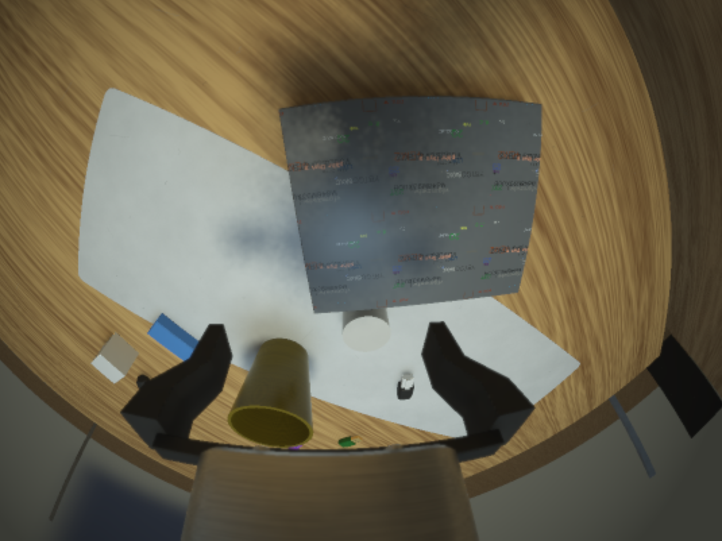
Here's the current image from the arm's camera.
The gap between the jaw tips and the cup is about 119 mm.
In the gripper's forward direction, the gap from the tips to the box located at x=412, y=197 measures 81 mm.
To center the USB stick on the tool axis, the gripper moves 31 mm right and 298 mm down.
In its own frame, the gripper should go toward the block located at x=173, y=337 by 150 mm left and 104 mm down.
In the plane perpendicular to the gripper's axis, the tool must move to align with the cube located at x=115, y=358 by 239 mm left and 137 mm down.
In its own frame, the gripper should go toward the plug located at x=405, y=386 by 81 mm right and 164 mm down.
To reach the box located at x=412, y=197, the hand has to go right.
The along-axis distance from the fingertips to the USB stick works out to 107 mm.
